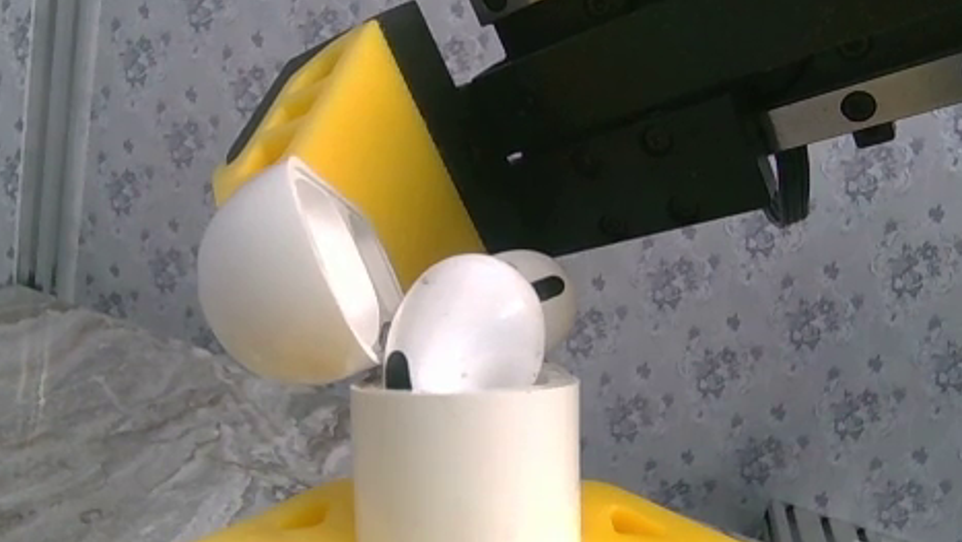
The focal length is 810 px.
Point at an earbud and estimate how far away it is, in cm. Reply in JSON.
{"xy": [470, 322], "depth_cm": 7.4}
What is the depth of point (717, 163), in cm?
15.5
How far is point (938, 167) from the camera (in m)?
0.61
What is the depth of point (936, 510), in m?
0.67
